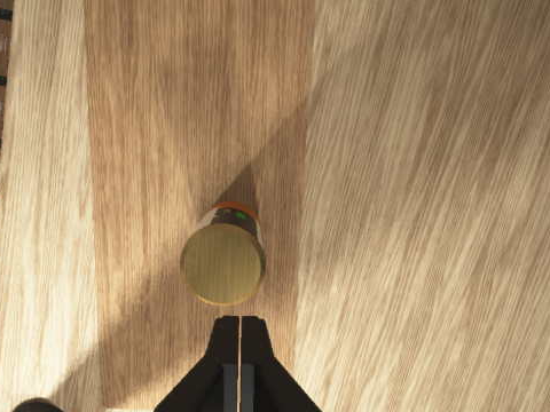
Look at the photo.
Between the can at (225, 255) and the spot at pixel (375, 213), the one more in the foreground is the can at (225, 255).
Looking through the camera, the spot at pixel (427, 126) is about 376mm away.
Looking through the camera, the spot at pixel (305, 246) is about 388mm away.
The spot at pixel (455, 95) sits 372mm from the camera.
